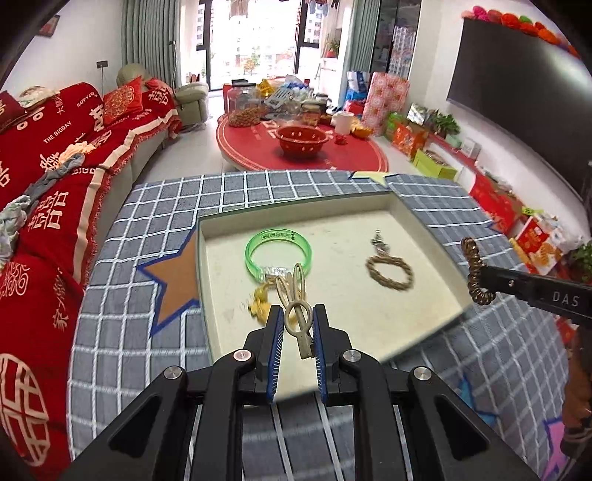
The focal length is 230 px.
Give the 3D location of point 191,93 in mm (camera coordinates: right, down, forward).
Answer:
(-1032, -1537, 1611)

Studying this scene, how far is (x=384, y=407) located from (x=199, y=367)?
17.9cm

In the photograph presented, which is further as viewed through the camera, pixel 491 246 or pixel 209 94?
pixel 209 94

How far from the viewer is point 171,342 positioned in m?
0.185

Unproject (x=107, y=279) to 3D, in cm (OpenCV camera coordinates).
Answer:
(-24.7, 3.3, 21.7)

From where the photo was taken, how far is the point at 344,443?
139 millimetres

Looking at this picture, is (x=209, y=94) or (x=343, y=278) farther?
(x=209, y=94)

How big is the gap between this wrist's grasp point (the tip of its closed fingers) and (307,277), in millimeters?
117

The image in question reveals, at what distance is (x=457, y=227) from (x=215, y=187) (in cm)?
44.2

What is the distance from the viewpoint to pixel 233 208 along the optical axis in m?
0.321

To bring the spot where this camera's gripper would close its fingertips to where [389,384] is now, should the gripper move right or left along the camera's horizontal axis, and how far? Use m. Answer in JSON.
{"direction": "right", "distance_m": 0.030}

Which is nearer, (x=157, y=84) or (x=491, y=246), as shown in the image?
(x=491, y=246)

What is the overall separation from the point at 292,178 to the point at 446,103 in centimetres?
246.9

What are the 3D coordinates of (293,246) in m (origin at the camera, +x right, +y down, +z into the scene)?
(-0.007, -0.009, 0.274)

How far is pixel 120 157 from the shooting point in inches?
31.98

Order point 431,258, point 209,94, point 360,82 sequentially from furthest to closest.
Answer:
point 209,94, point 360,82, point 431,258

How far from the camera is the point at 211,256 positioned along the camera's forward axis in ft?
0.842

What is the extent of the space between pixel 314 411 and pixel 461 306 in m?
0.218

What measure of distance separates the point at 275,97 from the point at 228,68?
3.535 meters

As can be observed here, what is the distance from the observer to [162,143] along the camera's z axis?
1673 millimetres

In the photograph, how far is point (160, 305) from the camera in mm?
208

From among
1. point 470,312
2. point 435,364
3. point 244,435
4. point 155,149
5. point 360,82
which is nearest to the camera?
point 244,435

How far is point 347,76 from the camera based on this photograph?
2341mm

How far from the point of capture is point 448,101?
4.933 feet

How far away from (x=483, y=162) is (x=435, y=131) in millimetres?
632

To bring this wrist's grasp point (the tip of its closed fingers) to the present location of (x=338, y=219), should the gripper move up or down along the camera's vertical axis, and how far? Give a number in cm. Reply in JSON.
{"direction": "up", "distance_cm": 8.2}

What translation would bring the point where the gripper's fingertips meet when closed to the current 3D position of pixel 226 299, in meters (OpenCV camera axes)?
(-0.073, 0.012, 0.091)
